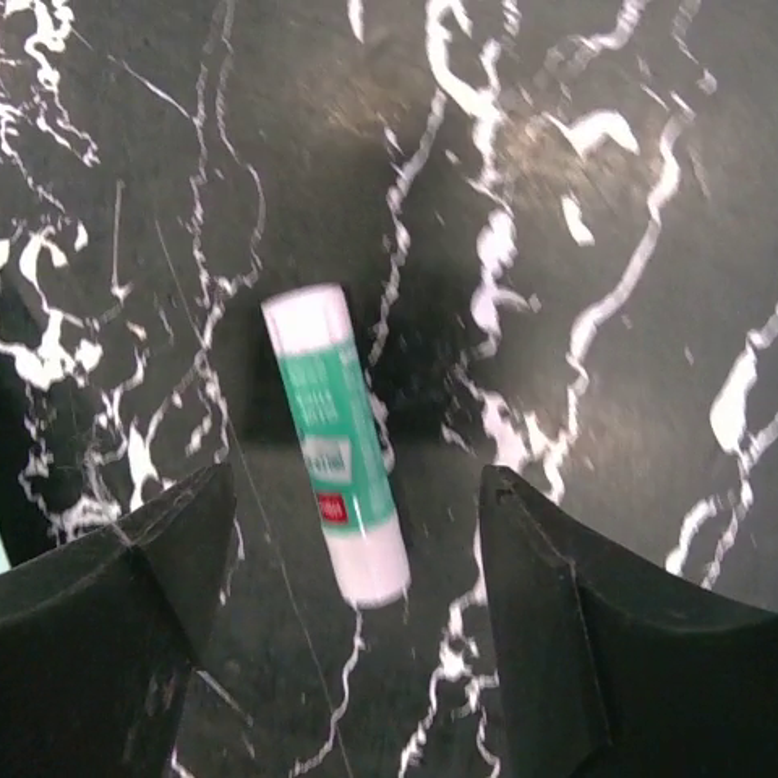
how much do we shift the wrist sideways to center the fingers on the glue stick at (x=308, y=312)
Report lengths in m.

0.010 metres left

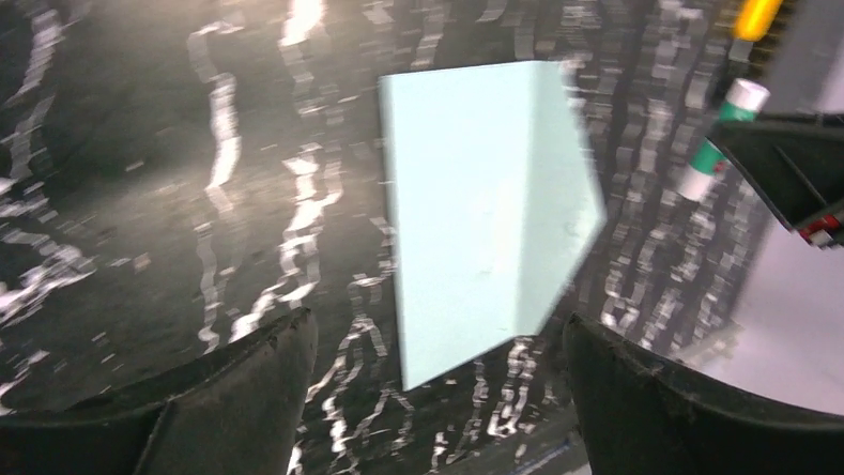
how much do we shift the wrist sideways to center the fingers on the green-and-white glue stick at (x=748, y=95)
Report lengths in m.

0.189 metres right

